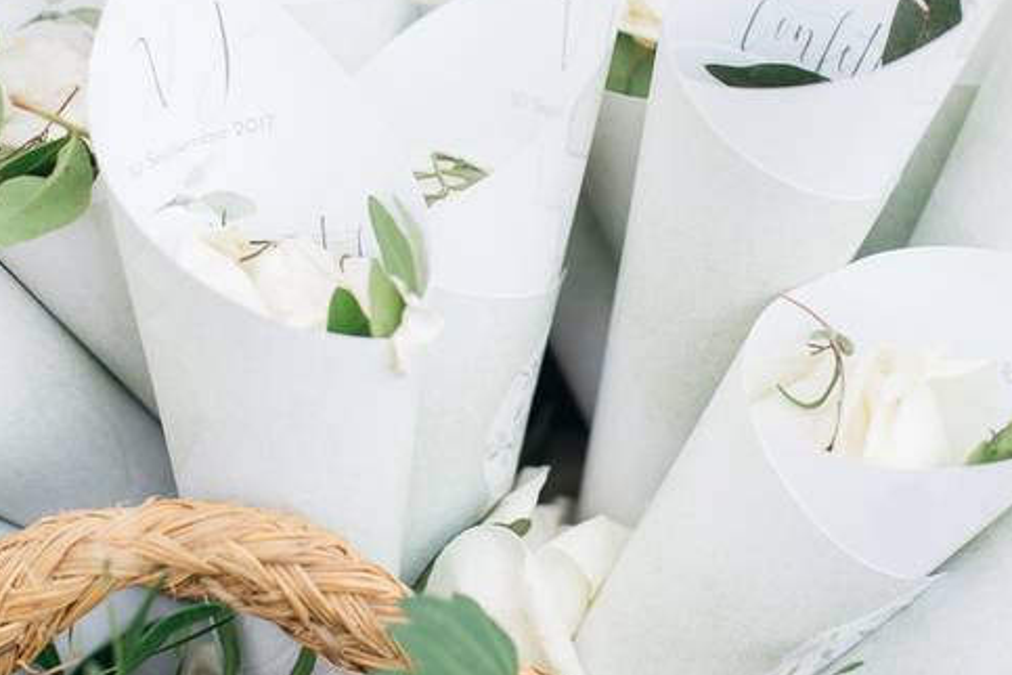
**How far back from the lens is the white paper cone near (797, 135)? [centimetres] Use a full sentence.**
The z-distance from the camera to the white paper cone near (797, 135) is 51.3 cm.

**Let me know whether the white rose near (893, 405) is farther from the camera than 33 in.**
nope

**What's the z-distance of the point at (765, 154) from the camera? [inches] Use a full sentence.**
Looking through the camera, the point at (765, 154) is about 20.4 in away.

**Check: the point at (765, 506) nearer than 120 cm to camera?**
yep

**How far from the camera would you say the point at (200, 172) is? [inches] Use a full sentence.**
The distance between the lens and the point at (200, 172) is 20.4 in.

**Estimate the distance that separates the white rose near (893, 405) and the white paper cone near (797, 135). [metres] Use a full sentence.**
The vector from the white rose near (893, 405) to the white paper cone near (797, 135) has a length of 0.055 m.

